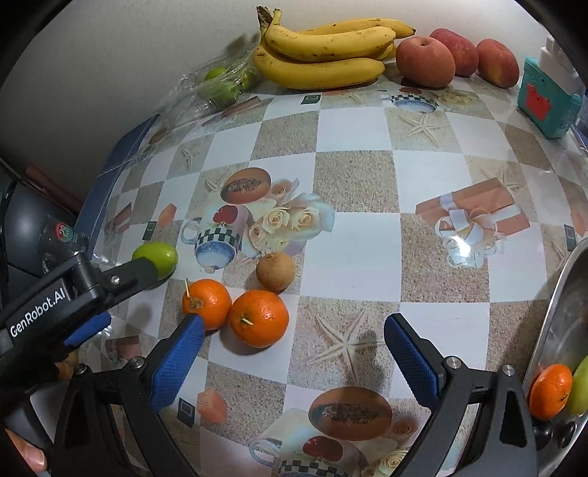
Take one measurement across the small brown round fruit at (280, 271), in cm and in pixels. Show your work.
True size ~ 2.5 cm
Endpoints: (255, 271), (295, 271)
Apparent size = 295 - 255 = 40 px
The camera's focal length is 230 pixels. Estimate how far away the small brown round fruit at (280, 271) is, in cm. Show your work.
Distance = focal length * true size / apparent size = 230 * 2.5 / 40 = 14.4 cm
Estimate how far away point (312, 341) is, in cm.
13.7
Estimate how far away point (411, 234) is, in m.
0.137
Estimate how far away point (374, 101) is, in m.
0.187
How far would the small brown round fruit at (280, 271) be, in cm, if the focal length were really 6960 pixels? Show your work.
Distance = focal length * true size / apparent size = 6960 * 2.5 / 40 = 435.0 cm
